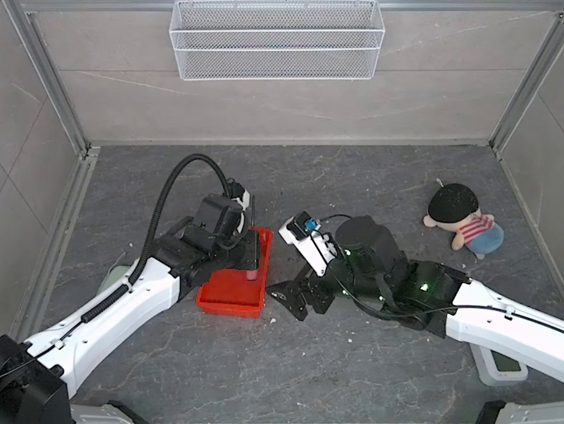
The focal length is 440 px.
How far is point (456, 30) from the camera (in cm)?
100.7
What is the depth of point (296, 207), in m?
1.096
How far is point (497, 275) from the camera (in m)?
0.984
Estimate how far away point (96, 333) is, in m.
0.467
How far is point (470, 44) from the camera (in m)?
1.040
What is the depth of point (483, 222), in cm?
98.6
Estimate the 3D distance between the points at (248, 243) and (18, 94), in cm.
65.6
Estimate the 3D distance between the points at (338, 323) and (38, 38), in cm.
91.7
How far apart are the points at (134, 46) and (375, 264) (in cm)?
78.9
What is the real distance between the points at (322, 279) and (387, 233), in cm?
14.1
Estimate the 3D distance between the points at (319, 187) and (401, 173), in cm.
22.9
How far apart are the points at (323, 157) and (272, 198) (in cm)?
20.5
